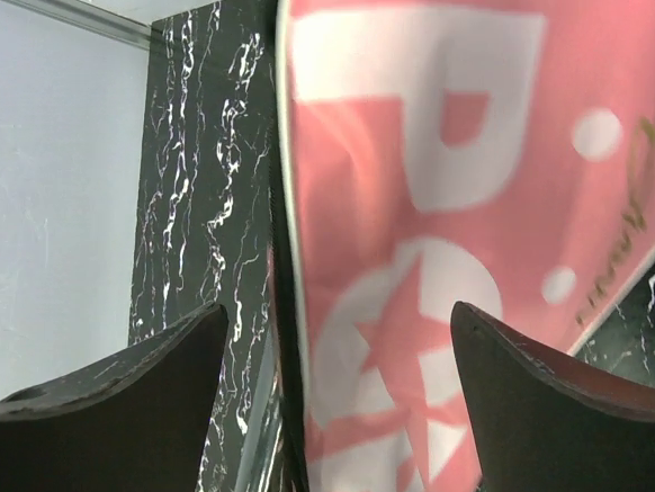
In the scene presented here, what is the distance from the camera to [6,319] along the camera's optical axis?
65.8 centimetres

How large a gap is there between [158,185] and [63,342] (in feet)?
0.99

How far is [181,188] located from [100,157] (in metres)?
0.18

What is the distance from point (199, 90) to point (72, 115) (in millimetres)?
217

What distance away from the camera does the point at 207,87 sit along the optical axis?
59.7 centimetres

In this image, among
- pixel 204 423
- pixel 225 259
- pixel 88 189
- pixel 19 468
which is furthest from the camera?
pixel 88 189

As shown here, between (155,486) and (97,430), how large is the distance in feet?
0.10

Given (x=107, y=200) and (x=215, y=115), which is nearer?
(x=215, y=115)

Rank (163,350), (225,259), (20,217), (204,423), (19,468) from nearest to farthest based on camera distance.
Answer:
1. (19,468)
2. (163,350)
3. (204,423)
4. (225,259)
5. (20,217)

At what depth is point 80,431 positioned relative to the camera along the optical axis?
0.217 feet

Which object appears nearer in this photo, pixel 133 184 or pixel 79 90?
pixel 79 90

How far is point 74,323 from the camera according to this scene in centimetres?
72.3

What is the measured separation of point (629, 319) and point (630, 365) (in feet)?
0.10

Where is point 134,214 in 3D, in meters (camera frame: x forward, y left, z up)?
(0.739, 0.318, 0.052)

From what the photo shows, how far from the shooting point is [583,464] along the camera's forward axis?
6.5cm

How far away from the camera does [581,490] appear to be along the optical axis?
0.07 meters

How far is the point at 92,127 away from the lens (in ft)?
2.28

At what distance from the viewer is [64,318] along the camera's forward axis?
0.71 m

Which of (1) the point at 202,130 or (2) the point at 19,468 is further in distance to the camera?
(1) the point at 202,130

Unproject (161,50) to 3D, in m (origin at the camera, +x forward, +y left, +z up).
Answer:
(0.679, 0.251, 0.297)

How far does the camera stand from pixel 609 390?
7.3 cm

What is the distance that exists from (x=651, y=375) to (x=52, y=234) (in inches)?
29.66

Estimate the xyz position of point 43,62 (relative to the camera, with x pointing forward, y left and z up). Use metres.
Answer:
(0.637, 0.400, 0.258)
